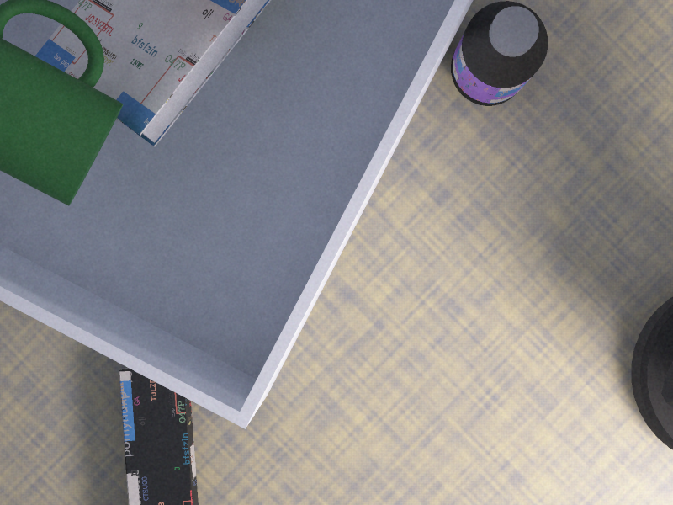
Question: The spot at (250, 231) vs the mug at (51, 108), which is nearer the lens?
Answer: It's the mug at (51, 108).

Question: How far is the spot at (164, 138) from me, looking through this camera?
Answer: I'd estimate 91.8 cm.

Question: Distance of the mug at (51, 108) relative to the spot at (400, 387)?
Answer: The distance is about 34.4 cm.

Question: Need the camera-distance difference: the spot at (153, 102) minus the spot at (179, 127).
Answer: -15.1 cm, approximately.

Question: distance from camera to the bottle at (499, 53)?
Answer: 80.0 cm from the camera.

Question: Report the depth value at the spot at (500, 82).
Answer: Looks like 82.4 cm.

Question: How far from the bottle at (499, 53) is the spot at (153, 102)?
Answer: 22.5 cm or so.

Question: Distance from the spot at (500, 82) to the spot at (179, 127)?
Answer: My estimate is 24.6 cm.

